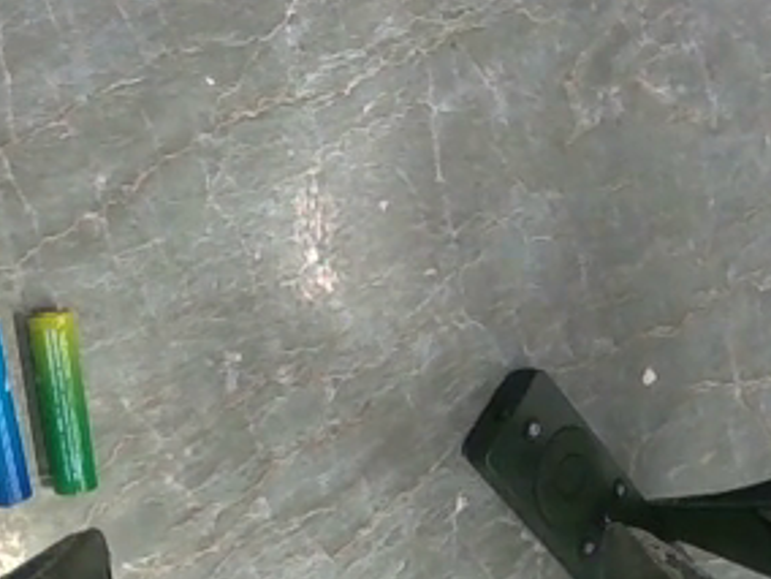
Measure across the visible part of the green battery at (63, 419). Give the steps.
Real size ≈ 4.2 cm
Opposite edges: (49, 314), (73, 492)
Apparent size = √((73 - 49)² + (492 - 314)²) = 180 px
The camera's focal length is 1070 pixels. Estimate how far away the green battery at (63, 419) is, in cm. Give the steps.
Distance = focal length · real size / apparent size = 1070 · 4.2 / 180 = 25.0 cm
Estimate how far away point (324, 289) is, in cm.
29.6
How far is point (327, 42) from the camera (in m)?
0.29
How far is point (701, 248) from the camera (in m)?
0.40
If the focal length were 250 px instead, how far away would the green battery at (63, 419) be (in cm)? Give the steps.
Distance = focal length · real size / apparent size = 250 · 4.2 / 180 = 5.8 cm
